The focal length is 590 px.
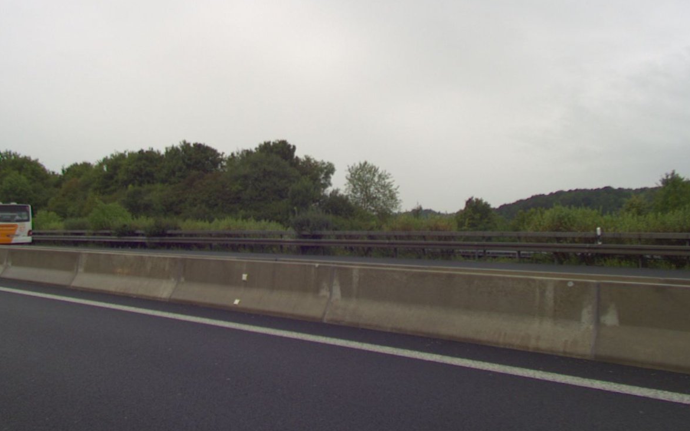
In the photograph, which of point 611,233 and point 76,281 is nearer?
point 76,281

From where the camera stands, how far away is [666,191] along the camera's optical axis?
44.2 meters

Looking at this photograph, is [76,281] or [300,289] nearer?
[300,289]

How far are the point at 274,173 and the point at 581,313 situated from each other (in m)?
62.4

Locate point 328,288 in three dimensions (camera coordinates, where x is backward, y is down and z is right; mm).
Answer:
(-8601, 1028, -256)

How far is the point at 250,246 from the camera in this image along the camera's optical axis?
30.7m

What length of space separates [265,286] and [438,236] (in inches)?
642

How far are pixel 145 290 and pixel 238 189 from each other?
55.6 meters

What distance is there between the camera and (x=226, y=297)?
967 cm

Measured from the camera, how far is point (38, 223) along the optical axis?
33486 millimetres

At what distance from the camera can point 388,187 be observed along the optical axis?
76618 millimetres

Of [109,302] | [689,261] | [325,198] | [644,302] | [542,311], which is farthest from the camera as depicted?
[325,198]

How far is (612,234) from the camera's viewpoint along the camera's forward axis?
832 inches

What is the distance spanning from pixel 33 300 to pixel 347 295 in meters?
6.53

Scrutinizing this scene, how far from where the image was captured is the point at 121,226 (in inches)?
1447

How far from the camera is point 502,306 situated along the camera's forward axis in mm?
7128

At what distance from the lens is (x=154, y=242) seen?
3524cm

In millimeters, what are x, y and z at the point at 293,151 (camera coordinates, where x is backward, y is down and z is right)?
(-74462, -7899, -6689)

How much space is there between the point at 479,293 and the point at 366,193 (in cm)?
6904

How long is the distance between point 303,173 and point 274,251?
146 ft

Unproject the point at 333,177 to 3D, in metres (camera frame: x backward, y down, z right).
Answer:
(-72.89, -4.65, -1.61)

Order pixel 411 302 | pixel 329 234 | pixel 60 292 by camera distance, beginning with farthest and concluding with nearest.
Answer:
pixel 329 234, pixel 60 292, pixel 411 302

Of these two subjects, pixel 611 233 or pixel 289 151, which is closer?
pixel 611 233
